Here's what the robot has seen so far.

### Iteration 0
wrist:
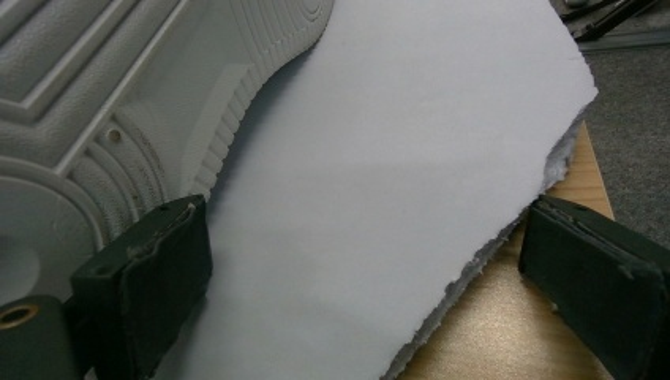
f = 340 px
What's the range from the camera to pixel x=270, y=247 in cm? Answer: 10 centimetres

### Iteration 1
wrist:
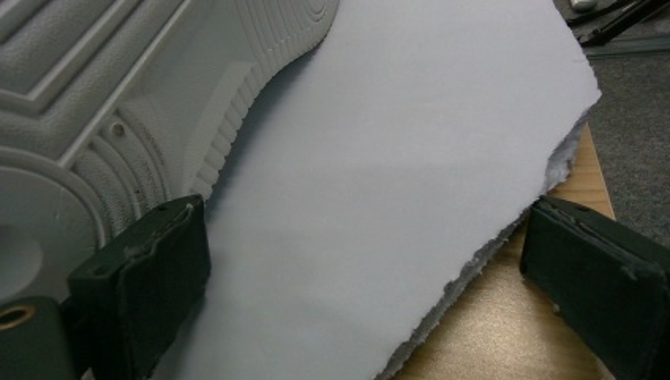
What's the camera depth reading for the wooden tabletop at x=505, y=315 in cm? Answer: 9 centimetres
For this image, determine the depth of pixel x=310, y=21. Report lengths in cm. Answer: 15 centimetres
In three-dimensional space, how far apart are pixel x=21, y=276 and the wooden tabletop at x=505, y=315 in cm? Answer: 11 centimetres
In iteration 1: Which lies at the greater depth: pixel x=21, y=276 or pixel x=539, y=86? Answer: pixel x=539, y=86
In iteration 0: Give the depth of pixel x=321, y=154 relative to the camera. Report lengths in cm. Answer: 12 centimetres
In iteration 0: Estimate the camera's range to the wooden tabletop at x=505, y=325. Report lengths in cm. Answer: 9 centimetres
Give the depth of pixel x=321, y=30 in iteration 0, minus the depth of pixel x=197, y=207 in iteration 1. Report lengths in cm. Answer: 9 centimetres
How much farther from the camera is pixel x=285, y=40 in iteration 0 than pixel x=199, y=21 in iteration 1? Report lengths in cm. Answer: 4 centimetres
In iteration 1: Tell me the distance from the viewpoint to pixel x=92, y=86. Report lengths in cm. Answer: 7 centimetres
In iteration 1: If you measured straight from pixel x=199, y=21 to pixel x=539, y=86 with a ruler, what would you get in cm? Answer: 11 centimetres
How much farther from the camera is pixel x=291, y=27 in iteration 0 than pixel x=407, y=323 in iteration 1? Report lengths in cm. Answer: 6 centimetres
